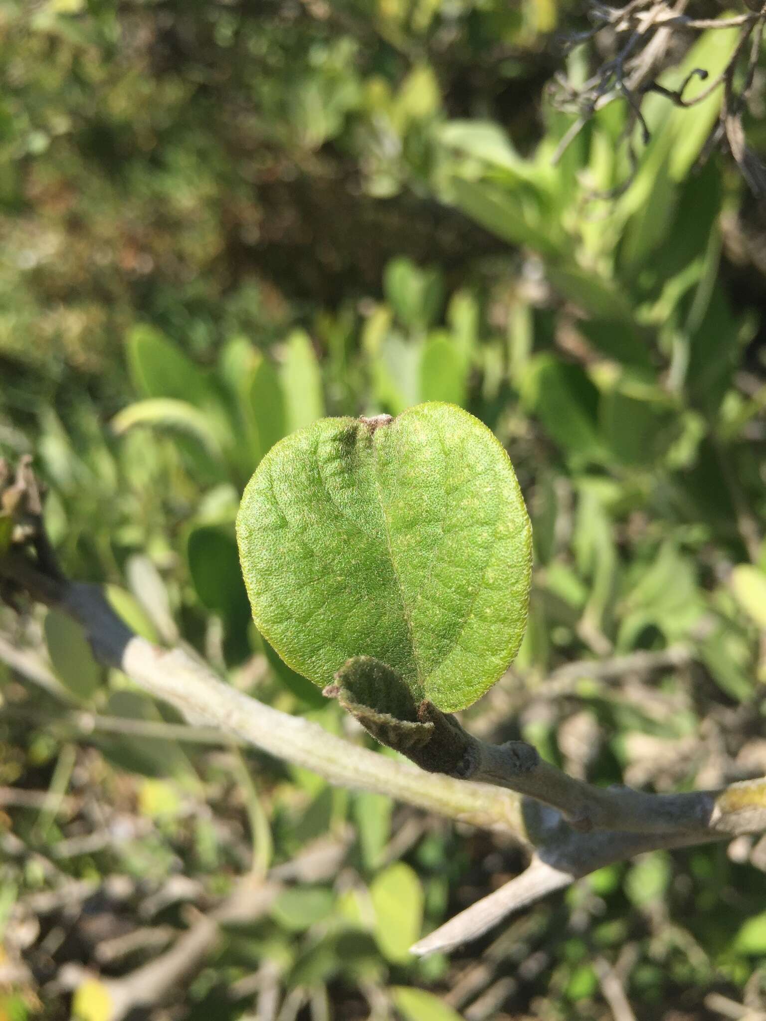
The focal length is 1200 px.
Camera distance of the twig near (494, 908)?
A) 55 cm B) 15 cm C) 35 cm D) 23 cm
B
